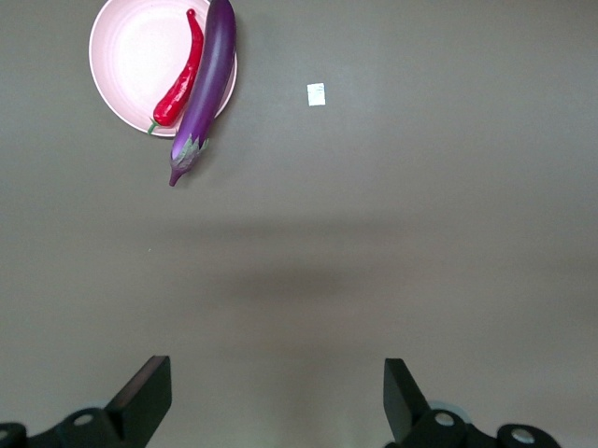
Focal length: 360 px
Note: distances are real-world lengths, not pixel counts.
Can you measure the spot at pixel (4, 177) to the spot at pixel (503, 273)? 0.793 m or so.
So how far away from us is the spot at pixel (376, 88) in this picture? Roughly 0.526 m from the viewpoint.
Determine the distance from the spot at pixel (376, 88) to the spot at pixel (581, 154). My estimate is 0.337 m.
